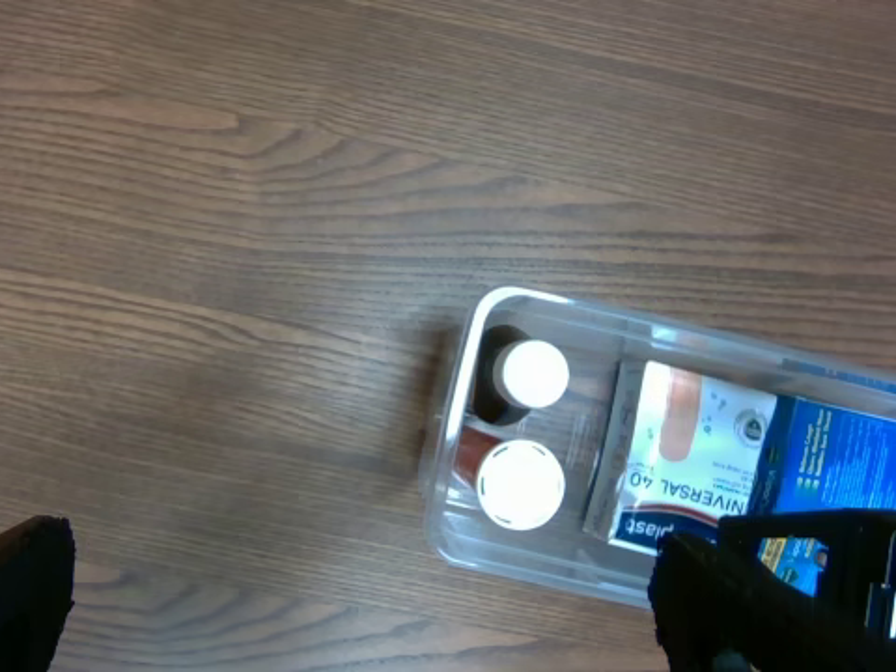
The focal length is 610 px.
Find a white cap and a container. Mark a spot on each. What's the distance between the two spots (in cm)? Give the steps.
White cap: at (521, 476), depth ≈ 23.2 cm
Container: at (755, 364), depth ≈ 30.2 cm
Offset in the image plane ≈ 14.2 cm
Depth offset = 30.2 - 23.2 = 7.0 cm
Distance = sqrt(offset in the image plane^2 + depth offset^2) = sqrt(14.2^2 + 7.0^2) = 15.8 cm
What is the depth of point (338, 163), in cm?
38.1
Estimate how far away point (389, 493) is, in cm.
36.9
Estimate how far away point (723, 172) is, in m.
0.40
